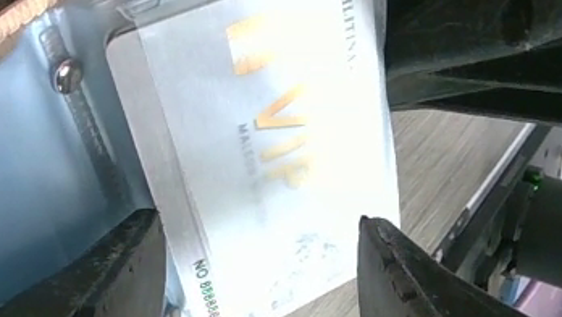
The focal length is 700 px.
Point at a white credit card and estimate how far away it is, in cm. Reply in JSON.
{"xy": [249, 78], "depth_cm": 13.6}
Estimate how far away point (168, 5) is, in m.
0.123
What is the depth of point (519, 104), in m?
0.166
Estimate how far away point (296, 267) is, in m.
0.165
